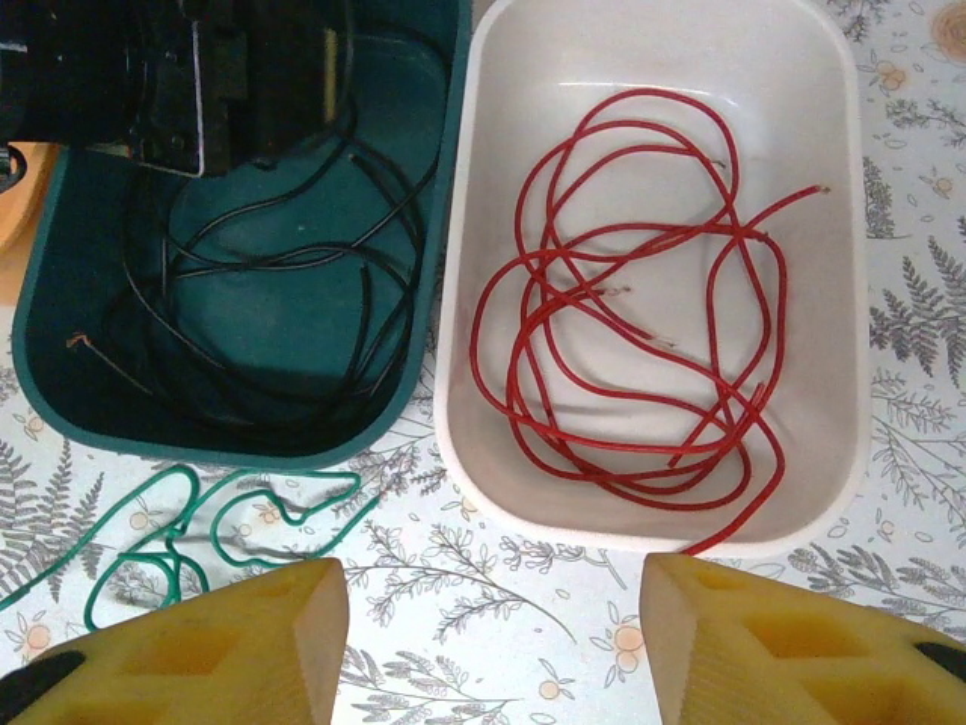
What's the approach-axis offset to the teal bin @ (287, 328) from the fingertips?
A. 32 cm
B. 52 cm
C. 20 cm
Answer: C
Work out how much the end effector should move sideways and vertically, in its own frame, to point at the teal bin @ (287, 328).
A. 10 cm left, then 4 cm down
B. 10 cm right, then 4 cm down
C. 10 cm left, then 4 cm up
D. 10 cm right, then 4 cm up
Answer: A
